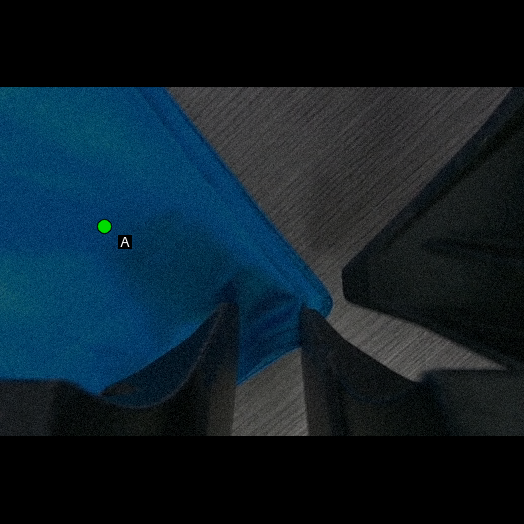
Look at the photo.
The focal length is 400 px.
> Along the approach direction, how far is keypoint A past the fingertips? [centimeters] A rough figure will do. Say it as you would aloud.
Two centimetres.
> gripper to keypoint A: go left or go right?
Left.
